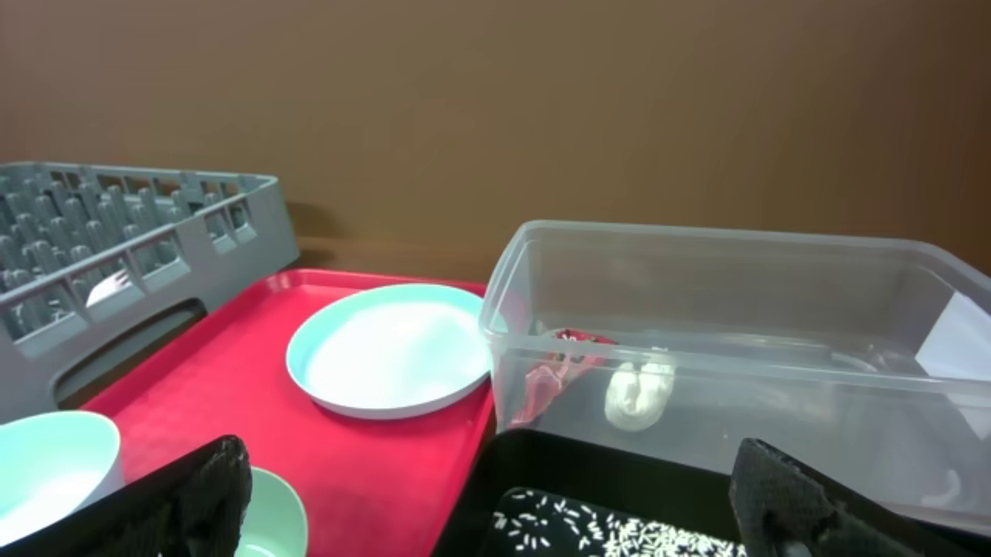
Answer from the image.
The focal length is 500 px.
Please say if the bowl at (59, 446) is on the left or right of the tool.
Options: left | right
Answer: left
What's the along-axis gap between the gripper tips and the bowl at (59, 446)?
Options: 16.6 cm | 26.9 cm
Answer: 16.6 cm
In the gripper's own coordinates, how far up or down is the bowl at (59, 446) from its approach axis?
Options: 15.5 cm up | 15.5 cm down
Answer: 15.5 cm down
